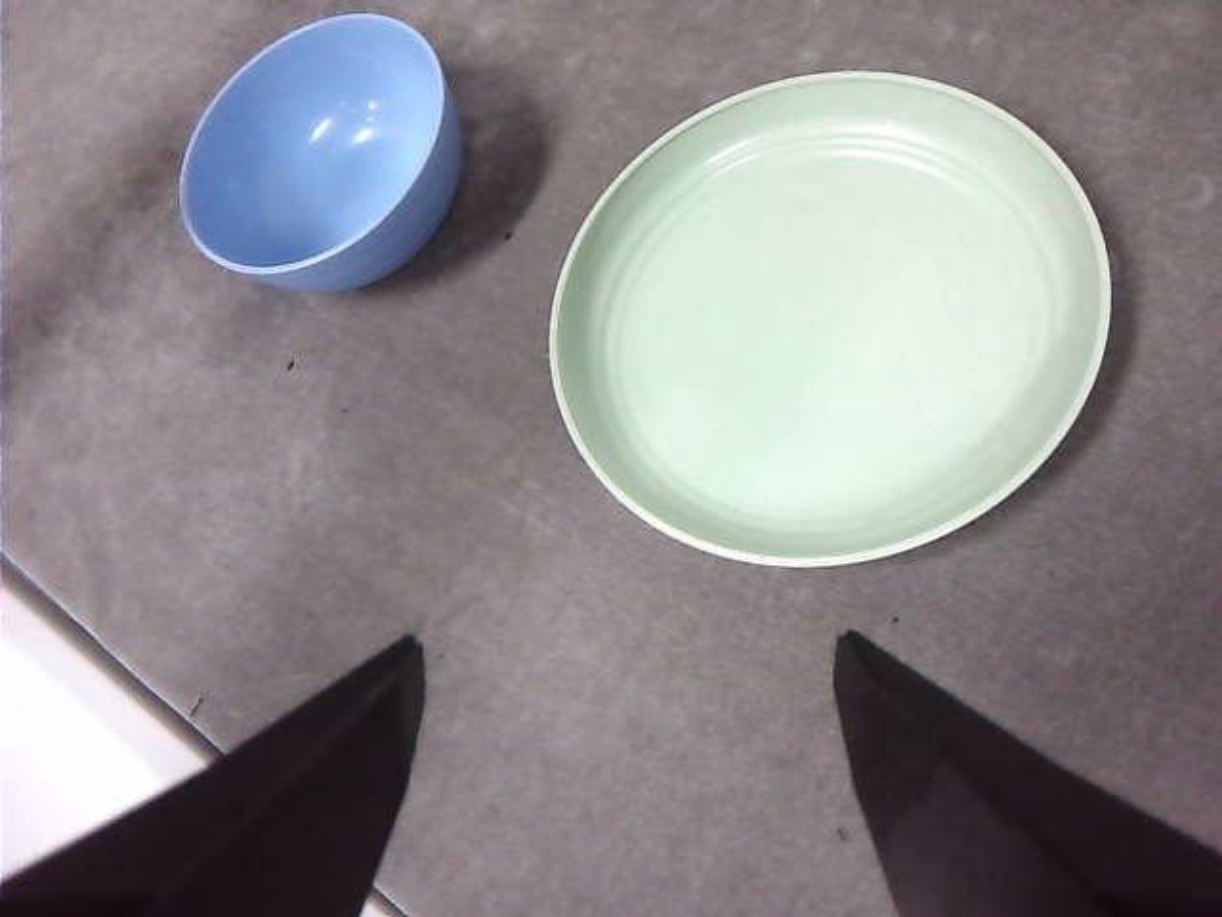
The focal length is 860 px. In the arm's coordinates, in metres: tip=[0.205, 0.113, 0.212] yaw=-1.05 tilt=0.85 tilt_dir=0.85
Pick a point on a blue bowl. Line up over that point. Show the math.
Blue bowl: pixel (325, 157)
Spot straight below the gripper: (819, 765)
Offset right in the image ≈ -0.220 m
Offset up in the image ≈ 0.290 m
Image right, in the arm's axes = (cos(yaw), sin(yaw)) = (cos(-1.05), sin(-1.05)) = (0.498, -0.867)
Image up, in the arm's axes = (-sin(yaw), cos(yaw)) = (0.867, 0.498)
Move = offset right × image right + offset up × image up = -0.220 × (0.498, -0.867) + 0.290 × (0.867, 0.498) = (0.142, 0.335) m
Goal = tip + move = (0.205, 0.113) + (0.142, 0.335) = (0.347, 0.448) m
Distance to move = √(0.142² + 0.335²) = 0.364 m
Already lined up (within 0.02 m)? 0.364 ≥ 0.02, so no
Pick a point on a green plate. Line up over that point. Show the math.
Green plate: pixel (829, 310)
Spot straight below the gripper: (819, 765)
Offset right in the image ≈ 0.019 m
Offset up in the image ≈ 0.168 m
Image right, in the arm's axes = (cos(yaw), sin(yaw)) = (cos(-1.05), sin(-1.05)) = (0.498, -0.867)
Image up, in the arm's axes = (-sin(yaw), cos(yaw)) = (0.867, 0.498)
Move = offset right × image right + offset up × image up = 0.019 × (0.498, -0.867) + 0.168 × (0.867, 0.498) = (0.155, 0.067) m
Goal = tip + move = (0.205, 0.113) + (0.155, 0.067) = (0.360, 0.180) m
Distance to move = √(0.155² + 0.067²) = 0.169 m
Already lined up (within 0.02 m)? 0.169 ≥ 0.02, so no
